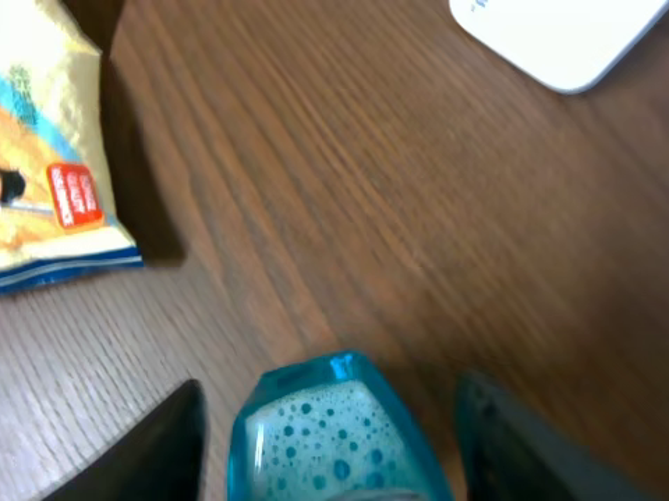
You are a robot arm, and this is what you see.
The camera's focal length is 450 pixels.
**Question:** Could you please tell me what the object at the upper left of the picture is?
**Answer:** A shiny printed packet

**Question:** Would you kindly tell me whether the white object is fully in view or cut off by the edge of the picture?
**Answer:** It is cut off by the edge of the picture.

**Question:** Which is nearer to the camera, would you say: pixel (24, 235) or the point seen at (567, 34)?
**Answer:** pixel (24, 235)

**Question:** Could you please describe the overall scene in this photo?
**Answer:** The view looks down on a brown wood-grain surface with a few items around its edges. A teal item with a pattern of dots is at the bottom between two blurry dark gripper fingers, while a colourful item is on the left and a white one with a rounded corner is at the top right.

